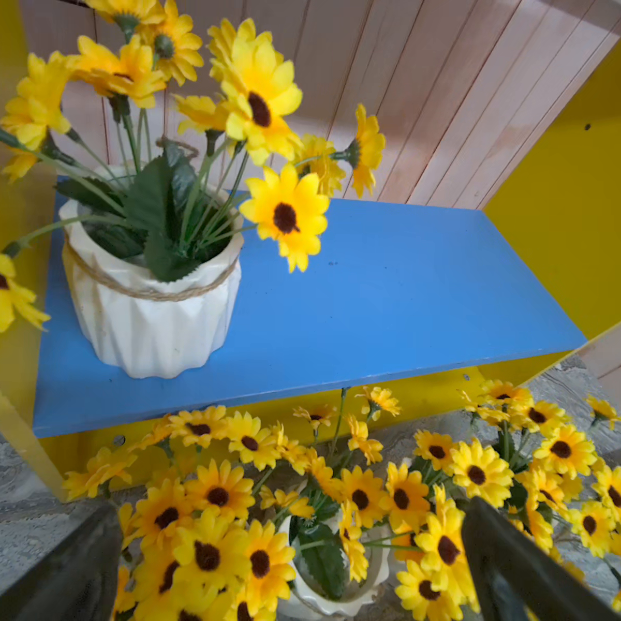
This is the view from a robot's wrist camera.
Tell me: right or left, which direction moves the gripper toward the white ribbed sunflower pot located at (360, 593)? right
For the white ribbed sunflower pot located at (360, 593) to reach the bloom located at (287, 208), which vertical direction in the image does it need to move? up
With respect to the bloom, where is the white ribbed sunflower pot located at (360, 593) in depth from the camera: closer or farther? farther
